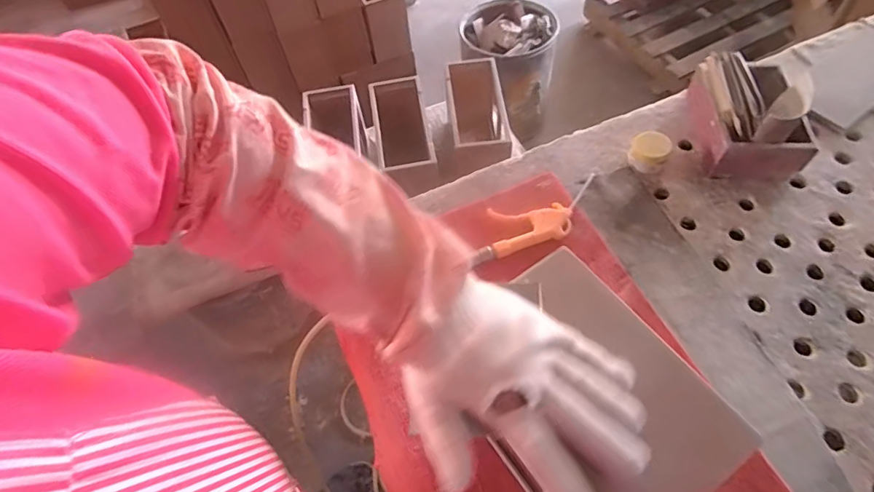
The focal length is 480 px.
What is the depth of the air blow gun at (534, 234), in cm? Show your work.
Opposite edges: (472, 266), (596, 174)
Real size ≈ 23.7 cm
Size in the image = √((596 − 472)² + (266 − 174)²) = 154 px
Depth = focal length × real size ÷ size in the image = 480 × 23.7 ÷ 154 = 73.9 cm
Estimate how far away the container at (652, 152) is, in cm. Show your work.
Opposite edges: (627, 151), (672, 151)
Real size ≈ 7.2 cm
Size in the image = 672 − 627 = 45 px
Depth = focal length × real size ÷ size in the image = 480 × 7.2 ÷ 45 = 76.8 cm
